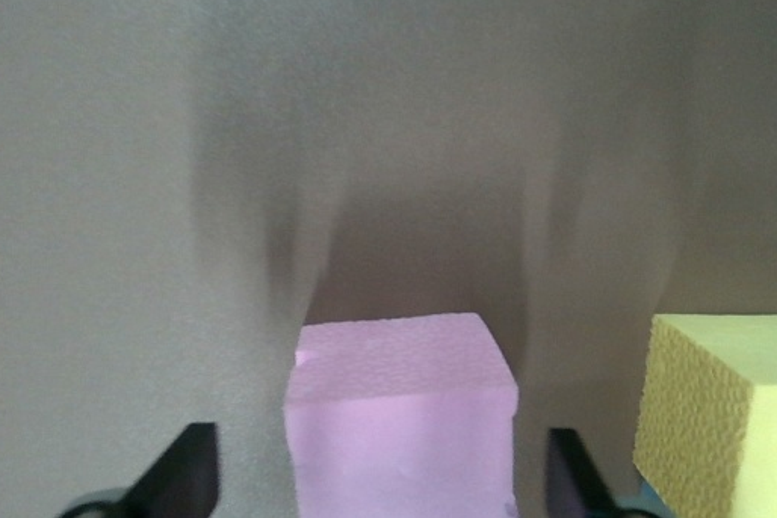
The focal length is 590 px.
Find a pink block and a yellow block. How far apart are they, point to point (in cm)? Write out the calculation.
Pink block: at (401, 407), depth ~ 13.5 cm
Yellow block: at (770, 422), depth ~ 15.4 cm
Offset across the image ~ 9.7 cm
Depth offset = 15.4 - 13.5 = 1.9 cm
Distance = sqrt(offset across the image**2 + depth offset**2) = sqrt(9.7**2 + 1.9**2) = 9.9 cm
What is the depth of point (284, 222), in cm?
18.6
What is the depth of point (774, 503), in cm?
15.8
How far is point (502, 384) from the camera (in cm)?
13.9
